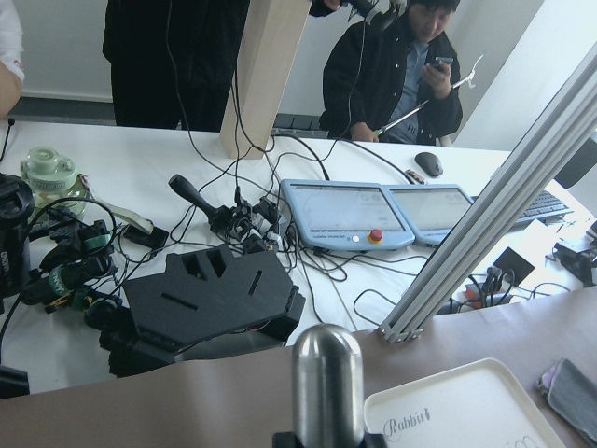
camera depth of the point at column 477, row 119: 237.4 cm
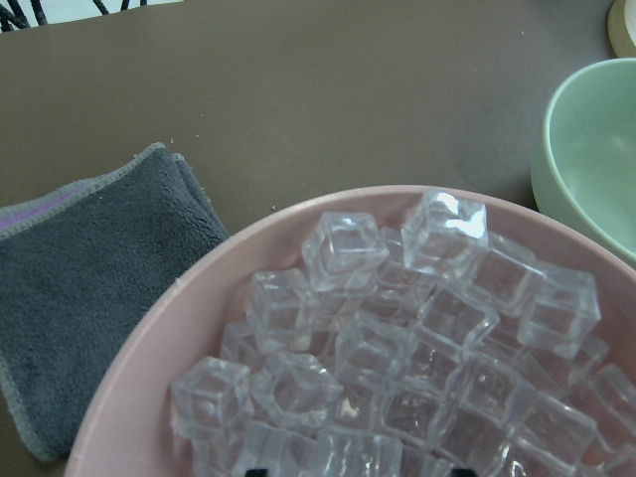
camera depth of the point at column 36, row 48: 31.0 cm
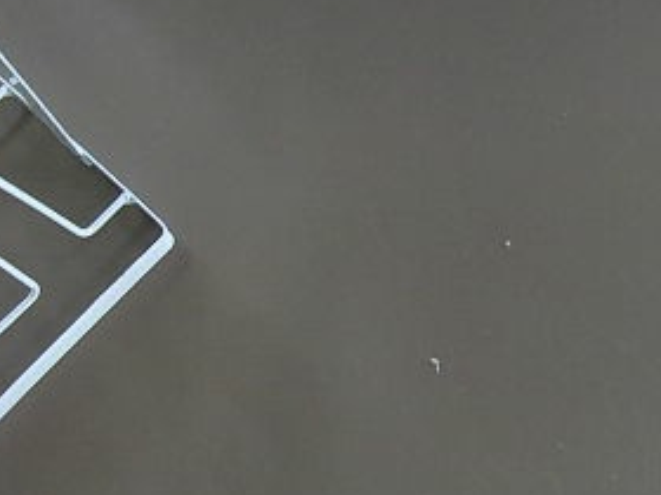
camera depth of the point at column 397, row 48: 51.6 cm
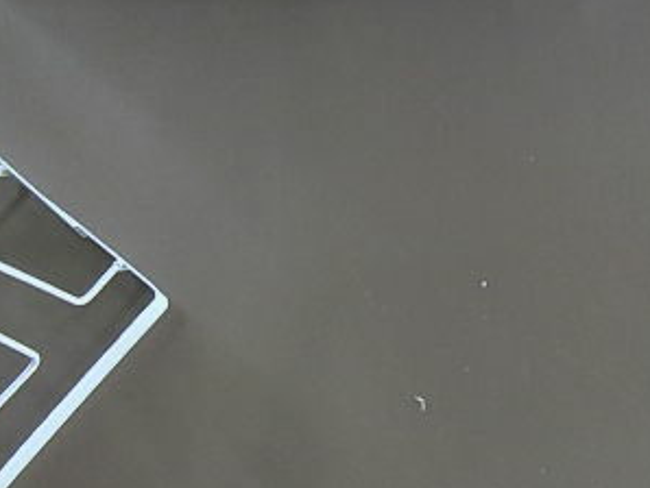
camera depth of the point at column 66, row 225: 51.3 cm
